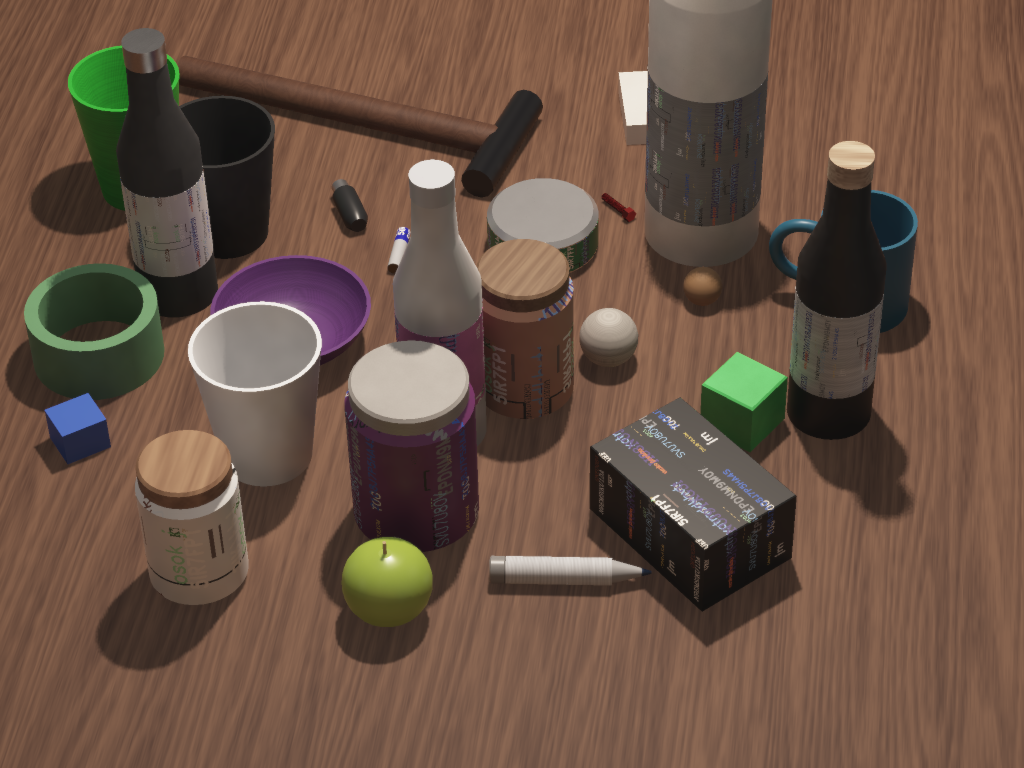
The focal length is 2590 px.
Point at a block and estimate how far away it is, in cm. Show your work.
Location: (77, 428)
Edge pixels: (67, 401), (89, 455)
Size in the image = √((89 − 67)² + (455 − 401)²) = 58 px
Physical size ≈ 4.2 cm
Depth = focal length × physical size ÷ size in the image = 2590 × 4.2 ÷ 58 = 187.6 cm
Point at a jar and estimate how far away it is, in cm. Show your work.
Location: (527, 328)
Edge pixels: (522, 239), (534, 417)
Size in the image = √((534 − 522)² + (417 − 239)²) = 178 px
Physical size ≈ 12.8 cm
Depth = focal length × physical size ÷ size in the image = 2590 × 12.8 ÷ 178 = 186.2 cm
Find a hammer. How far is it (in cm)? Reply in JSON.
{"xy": [381, 115], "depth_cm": 207.7}
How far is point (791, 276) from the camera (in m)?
1.924
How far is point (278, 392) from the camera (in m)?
1.730
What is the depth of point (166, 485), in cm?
165.5
